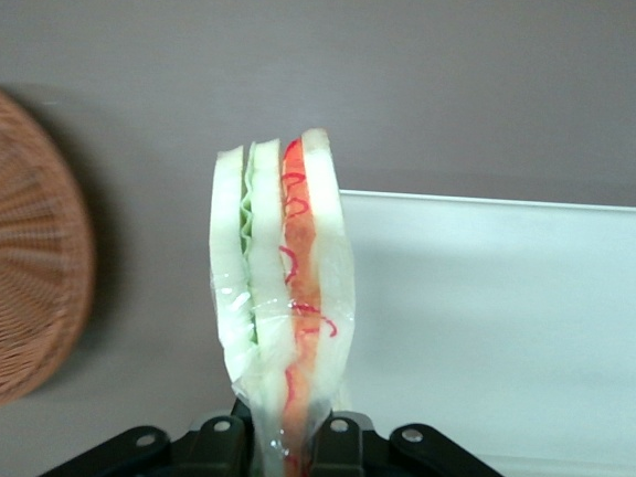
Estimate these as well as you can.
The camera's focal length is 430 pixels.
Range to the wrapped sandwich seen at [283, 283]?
Maybe 13.7 cm.
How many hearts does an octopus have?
three hearts
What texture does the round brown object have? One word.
woven
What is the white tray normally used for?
holding or carrying things
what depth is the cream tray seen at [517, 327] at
Maybe 38.1 cm.
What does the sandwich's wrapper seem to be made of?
It seems to be made of clear plastic.
